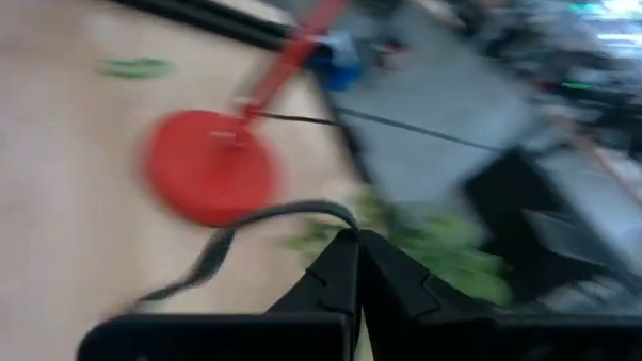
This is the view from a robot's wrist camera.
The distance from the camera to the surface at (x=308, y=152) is 49 cm.
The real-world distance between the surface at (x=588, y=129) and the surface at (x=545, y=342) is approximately 336 cm.
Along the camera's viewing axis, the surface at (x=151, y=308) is 26 cm out.
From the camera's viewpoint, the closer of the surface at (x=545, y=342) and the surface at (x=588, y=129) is the surface at (x=545, y=342).
